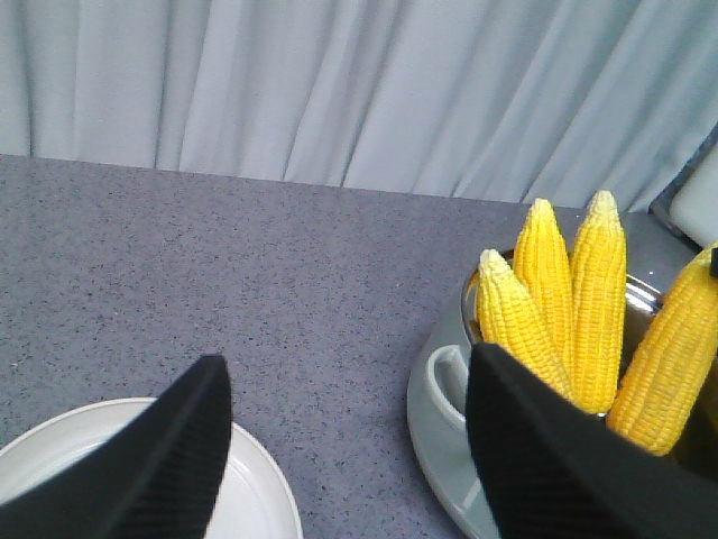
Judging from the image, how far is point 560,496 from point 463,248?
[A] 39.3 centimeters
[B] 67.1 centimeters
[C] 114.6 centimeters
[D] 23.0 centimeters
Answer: [B]
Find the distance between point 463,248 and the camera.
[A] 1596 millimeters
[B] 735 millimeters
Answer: [B]
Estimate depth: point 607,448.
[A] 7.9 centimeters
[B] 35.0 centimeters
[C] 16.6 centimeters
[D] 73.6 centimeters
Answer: [A]
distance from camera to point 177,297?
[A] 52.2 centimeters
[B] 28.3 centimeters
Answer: [A]
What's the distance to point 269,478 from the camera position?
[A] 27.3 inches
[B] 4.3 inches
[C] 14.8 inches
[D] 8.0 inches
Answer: [C]
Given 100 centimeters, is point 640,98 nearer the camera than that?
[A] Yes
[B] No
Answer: [A]
